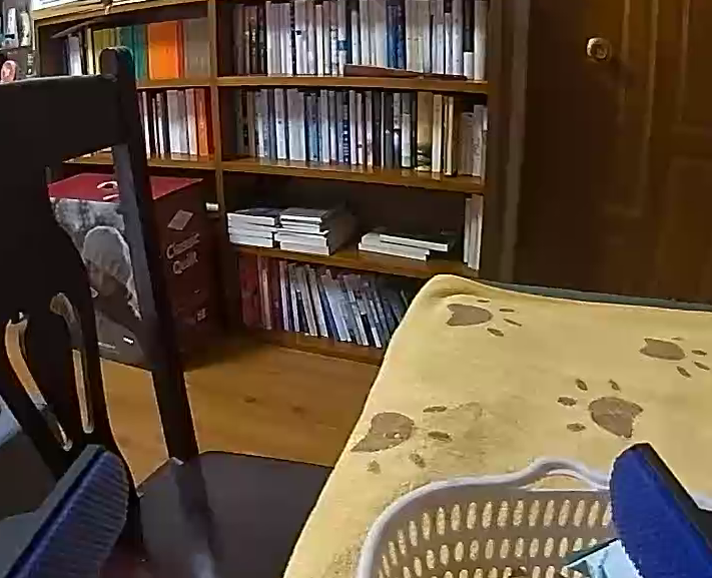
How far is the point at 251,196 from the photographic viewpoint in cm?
192.3

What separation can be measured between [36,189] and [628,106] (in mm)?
1507

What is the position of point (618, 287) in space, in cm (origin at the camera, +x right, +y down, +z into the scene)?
(78.8, -0.1, 173.7)

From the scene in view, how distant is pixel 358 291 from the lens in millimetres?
1849

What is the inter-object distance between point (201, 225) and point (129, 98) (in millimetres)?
1183

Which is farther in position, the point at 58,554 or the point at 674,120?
the point at 674,120

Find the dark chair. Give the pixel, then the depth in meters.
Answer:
(9, 246), 0.542 meters

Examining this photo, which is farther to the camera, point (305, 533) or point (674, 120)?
point (674, 120)

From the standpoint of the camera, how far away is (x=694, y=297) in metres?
1.647

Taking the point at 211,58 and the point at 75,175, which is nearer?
the point at 211,58

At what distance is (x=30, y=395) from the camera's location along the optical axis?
59.1cm

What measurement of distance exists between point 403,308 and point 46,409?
1.301m

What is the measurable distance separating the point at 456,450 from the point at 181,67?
1779 millimetres

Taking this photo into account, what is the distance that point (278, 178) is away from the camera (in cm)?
191.5

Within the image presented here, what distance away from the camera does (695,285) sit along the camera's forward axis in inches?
64.35

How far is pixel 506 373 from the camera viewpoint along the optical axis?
42.7 centimetres

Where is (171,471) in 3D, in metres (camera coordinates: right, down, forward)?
(-0.249, 0.247, 0.784)

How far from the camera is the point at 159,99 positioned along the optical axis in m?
1.880
